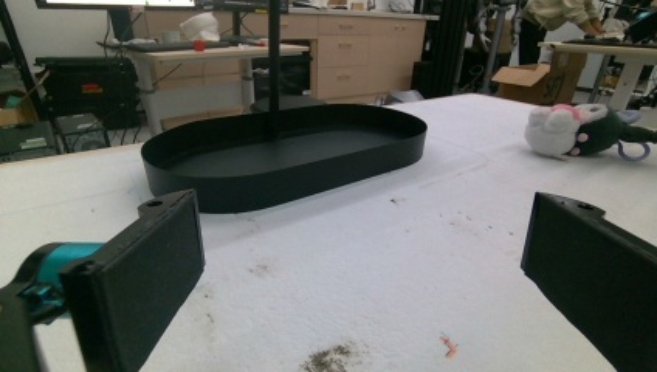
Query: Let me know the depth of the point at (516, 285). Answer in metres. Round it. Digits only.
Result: 0.19
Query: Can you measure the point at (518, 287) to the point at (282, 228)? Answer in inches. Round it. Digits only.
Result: 6
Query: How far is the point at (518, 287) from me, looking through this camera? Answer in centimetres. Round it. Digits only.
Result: 19
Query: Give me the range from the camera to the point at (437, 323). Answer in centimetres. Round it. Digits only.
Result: 17
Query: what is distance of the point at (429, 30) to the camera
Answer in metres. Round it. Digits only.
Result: 3.34
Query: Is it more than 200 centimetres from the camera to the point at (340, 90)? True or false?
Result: True.
